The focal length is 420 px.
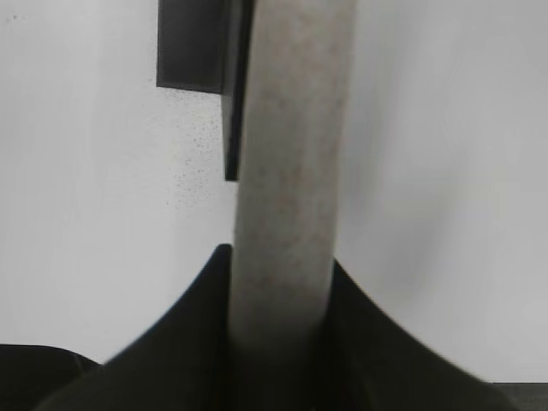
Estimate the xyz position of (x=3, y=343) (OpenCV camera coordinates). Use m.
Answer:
(-0.165, 0.094, 0.257)

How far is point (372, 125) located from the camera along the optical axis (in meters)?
0.22

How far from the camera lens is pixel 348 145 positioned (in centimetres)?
22.5

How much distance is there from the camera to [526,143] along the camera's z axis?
0.23 meters

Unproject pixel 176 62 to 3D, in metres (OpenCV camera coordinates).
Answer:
(-0.046, -0.059, 0.194)

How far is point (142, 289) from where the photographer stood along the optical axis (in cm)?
25.1

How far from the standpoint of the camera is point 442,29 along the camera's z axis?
204 mm

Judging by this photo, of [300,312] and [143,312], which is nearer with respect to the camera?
[300,312]

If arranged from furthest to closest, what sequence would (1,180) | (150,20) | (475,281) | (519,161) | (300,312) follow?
(475,281) → (519,161) → (1,180) → (150,20) → (300,312)

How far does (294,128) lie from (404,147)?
169 mm

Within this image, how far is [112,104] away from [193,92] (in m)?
0.04

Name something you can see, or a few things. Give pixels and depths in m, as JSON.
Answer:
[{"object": "pale knife handle", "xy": [287, 171], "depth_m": 0.075}]

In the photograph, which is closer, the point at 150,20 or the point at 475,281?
the point at 150,20

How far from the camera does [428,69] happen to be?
21.2 centimetres

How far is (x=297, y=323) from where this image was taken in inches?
3.23

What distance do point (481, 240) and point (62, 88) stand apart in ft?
0.81

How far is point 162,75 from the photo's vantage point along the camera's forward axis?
0.20 metres

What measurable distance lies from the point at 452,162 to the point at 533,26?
7.6 centimetres
